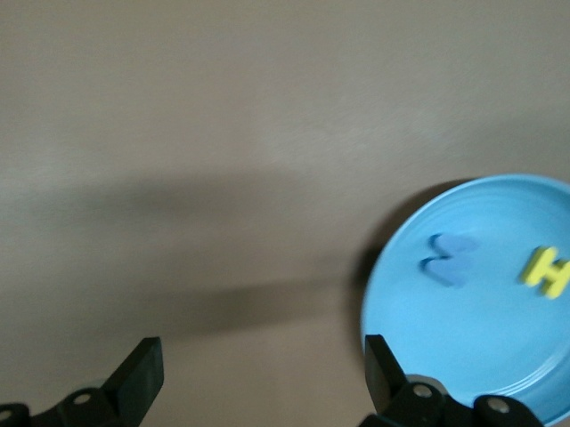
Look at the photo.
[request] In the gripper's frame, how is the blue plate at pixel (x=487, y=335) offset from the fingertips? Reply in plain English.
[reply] The fingertips will meet the blue plate at pixel (x=487, y=335) after a gripper-frame move of 16.7 cm right, 4.5 cm down and 9.4 cm forward.
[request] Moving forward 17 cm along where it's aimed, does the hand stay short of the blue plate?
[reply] Nope.
